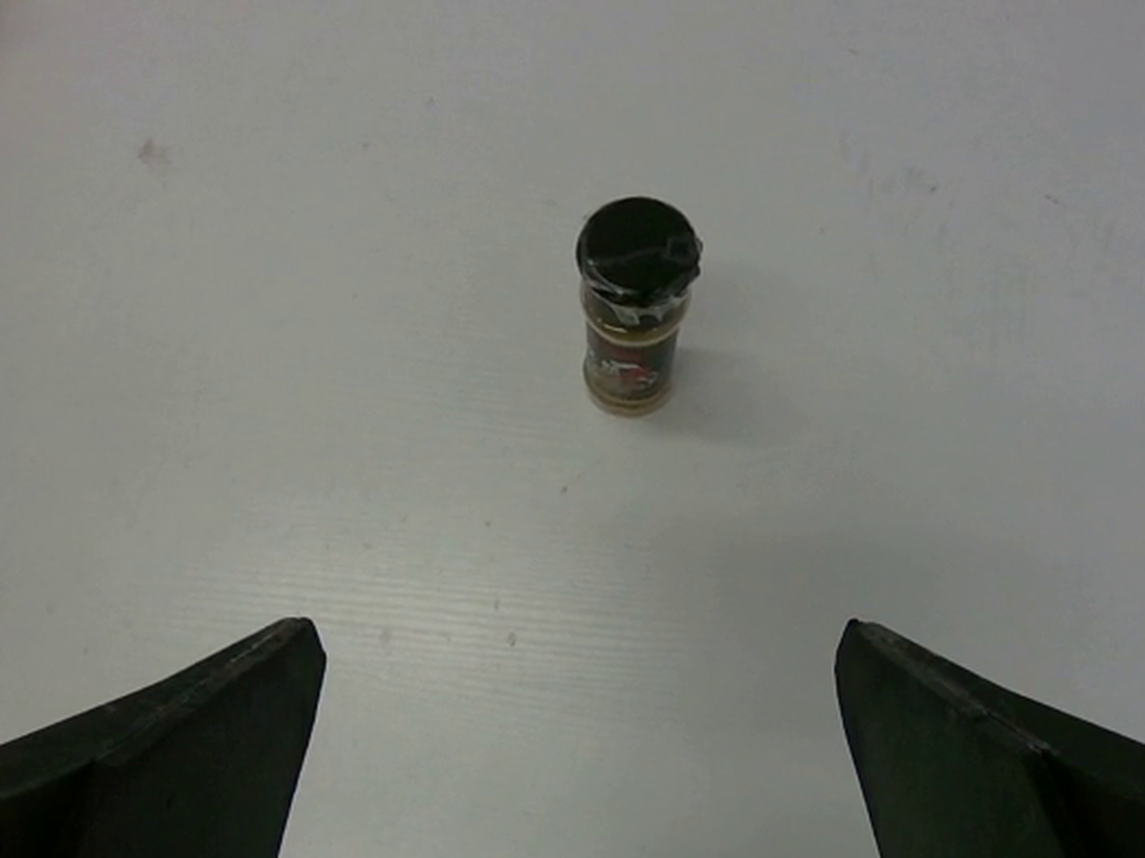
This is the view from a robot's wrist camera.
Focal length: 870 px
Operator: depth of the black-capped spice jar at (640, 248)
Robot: about 28.1 cm
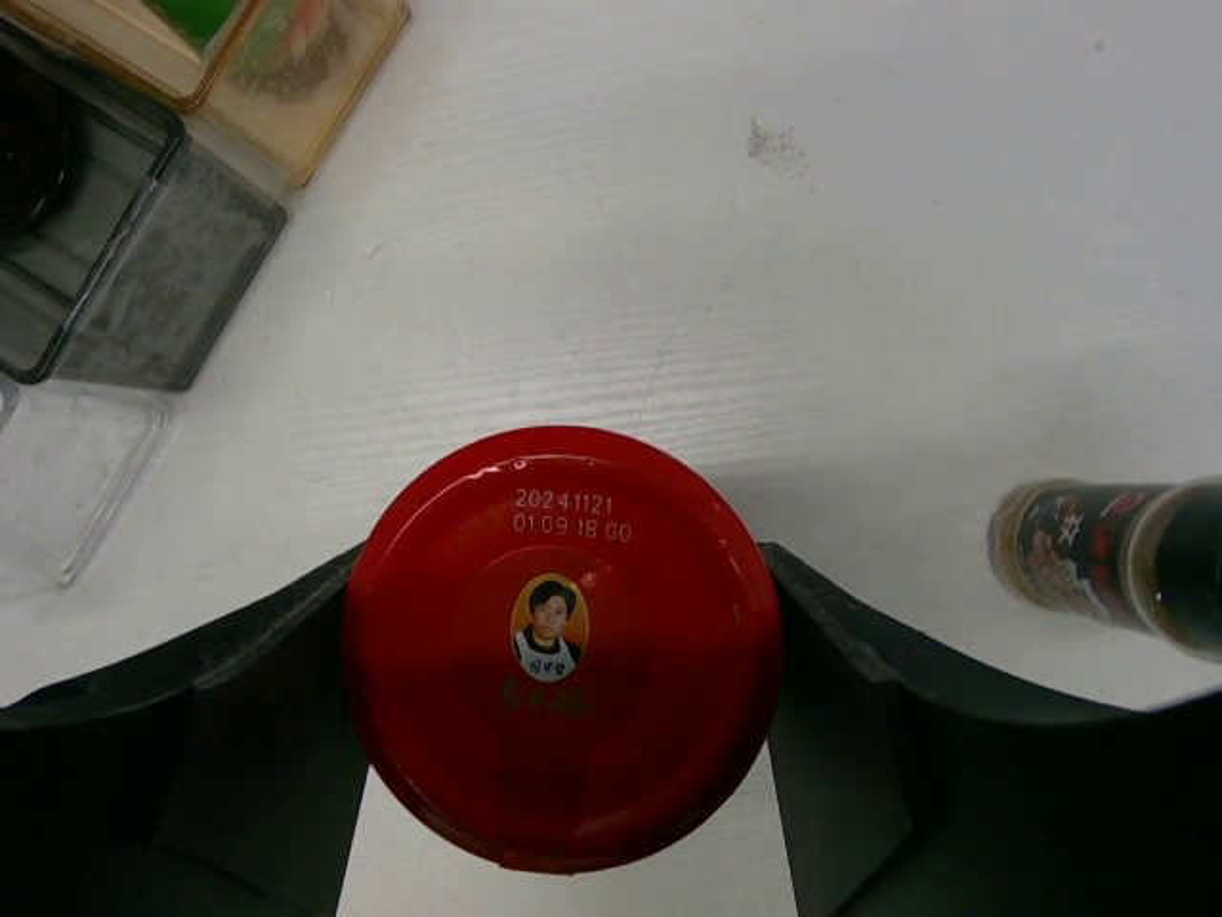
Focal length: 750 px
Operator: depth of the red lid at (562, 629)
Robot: about 10.9 cm
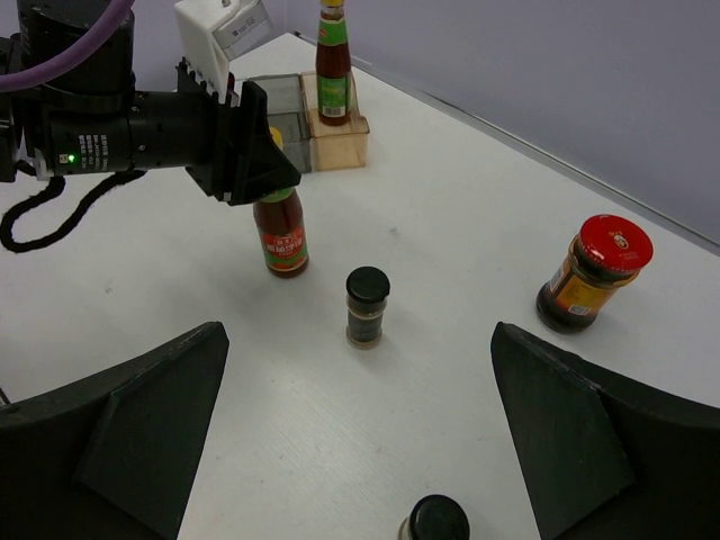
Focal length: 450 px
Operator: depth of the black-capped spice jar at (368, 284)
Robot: about 40.9 cm
